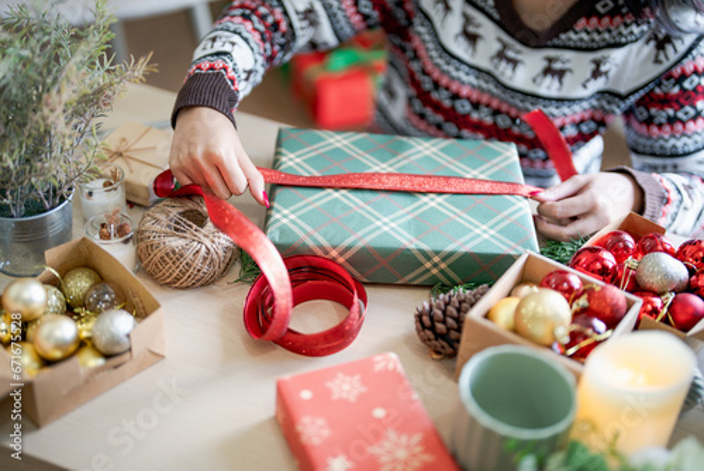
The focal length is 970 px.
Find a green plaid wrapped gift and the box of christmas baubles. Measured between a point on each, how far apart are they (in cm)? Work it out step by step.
Green plaid wrapped gift: pixel (400, 216), depth ≈ 111.6 cm
Box of christmas baubles: pixel (548, 312), depth ≈ 92.2 cm
Offset in the image plane ≈ 16.2 cm
Depth offset = 111.6 − 92.2 = 19.4 cm
Straight-line distance = √(offset in the image plane² + depth offset²) = √(16.2² + 19.4²) = 25.3 cm
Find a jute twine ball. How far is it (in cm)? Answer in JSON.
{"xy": [183, 244], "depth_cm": 105.0}
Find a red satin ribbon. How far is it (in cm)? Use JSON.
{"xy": [327, 271], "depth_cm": 108.1}
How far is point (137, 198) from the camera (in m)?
1.180
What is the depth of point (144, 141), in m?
1.232
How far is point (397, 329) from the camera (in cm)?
106.1
